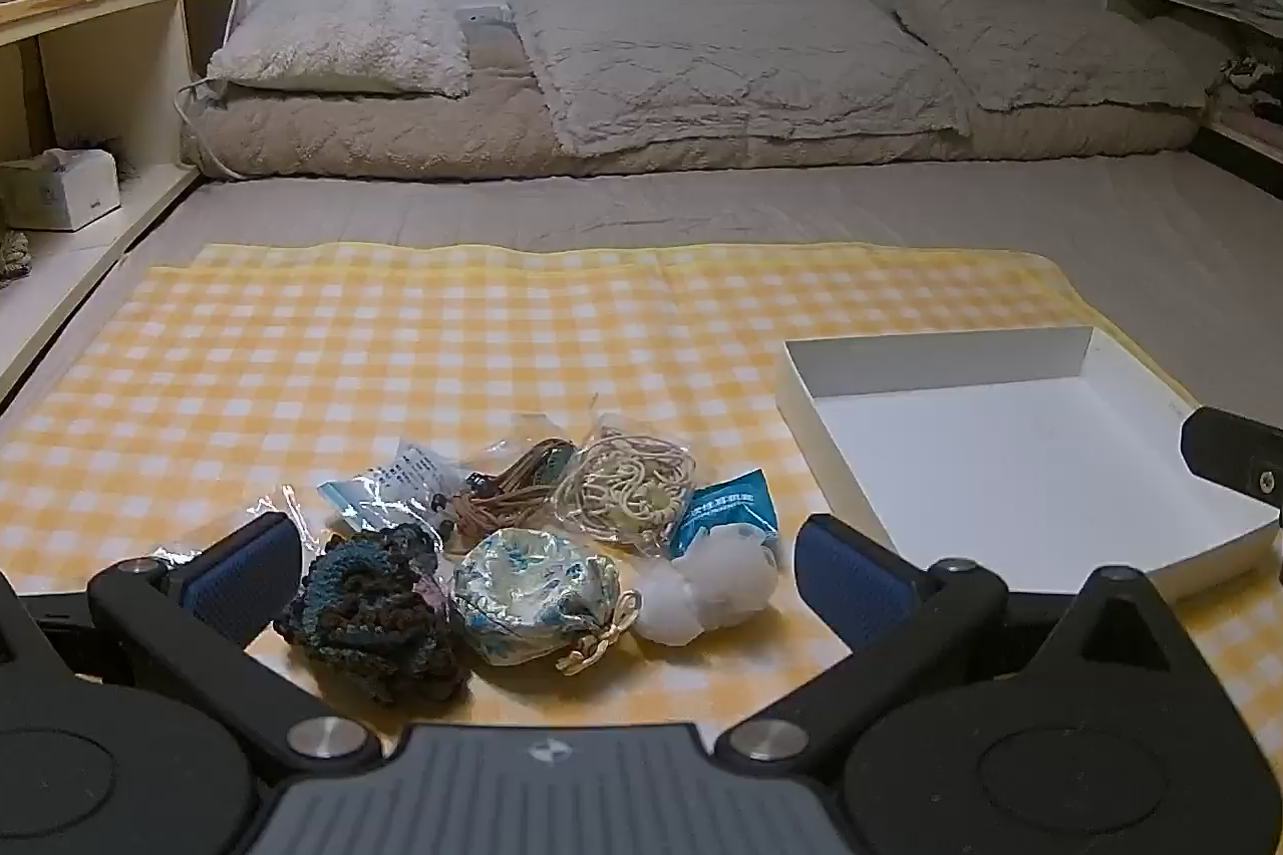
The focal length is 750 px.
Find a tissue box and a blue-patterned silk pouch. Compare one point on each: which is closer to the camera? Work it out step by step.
Tissue box: pixel (59, 191), depth ≈ 72.4 cm
Blue-patterned silk pouch: pixel (536, 597), depth ≈ 31.3 cm
Compare the depths: 31.3 < 72.4
Closer to the camera: blue-patterned silk pouch
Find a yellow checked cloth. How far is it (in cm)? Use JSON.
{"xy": [350, 376], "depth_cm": 55.6}
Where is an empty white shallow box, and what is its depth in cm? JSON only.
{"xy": [1022, 467], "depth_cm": 44.4}
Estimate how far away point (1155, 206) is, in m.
0.89
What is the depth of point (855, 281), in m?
0.71
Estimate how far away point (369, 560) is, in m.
0.31
